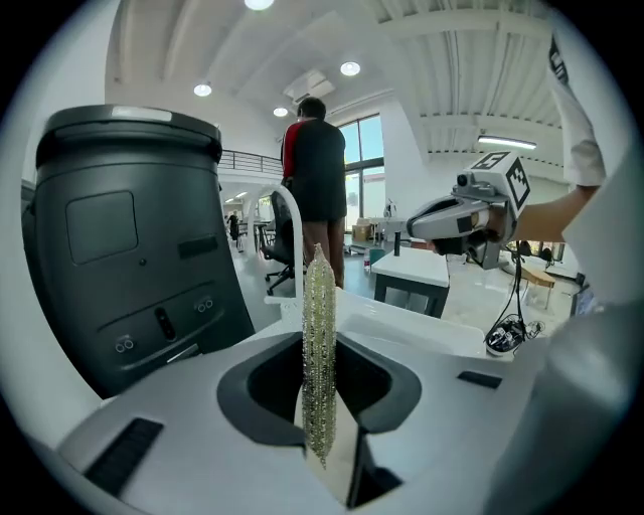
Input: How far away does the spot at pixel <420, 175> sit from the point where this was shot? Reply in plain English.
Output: Judging by eye, the spot at pixel <420, 175> is 3512 millimeters from the camera.
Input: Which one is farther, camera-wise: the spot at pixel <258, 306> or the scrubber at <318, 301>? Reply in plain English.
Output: Of the spot at pixel <258, 306> and the scrubber at <318, 301>, the one sitting further away is the spot at pixel <258, 306>.
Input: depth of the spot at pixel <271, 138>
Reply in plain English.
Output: The range from the camera to the spot at pixel <271, 138> is 5114 millimeters.
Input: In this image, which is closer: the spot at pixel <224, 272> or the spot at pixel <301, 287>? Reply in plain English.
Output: Comparing the spot at pixel <224, 272> and the spot at pixel <301, 287>, the smaller distance from the camera belongs to the spot at pixel <301, 287>.
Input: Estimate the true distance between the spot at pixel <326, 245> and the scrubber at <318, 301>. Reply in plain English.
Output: Between the spot at pixel <326, 245> and the scrubber at <318, 301>, the distance is 1086 millimeters.
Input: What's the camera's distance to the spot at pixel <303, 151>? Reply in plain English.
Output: The spot at pixel <303, 151> has a depth from the camera of 855 millimeters.
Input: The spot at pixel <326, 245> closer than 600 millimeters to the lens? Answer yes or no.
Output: No.
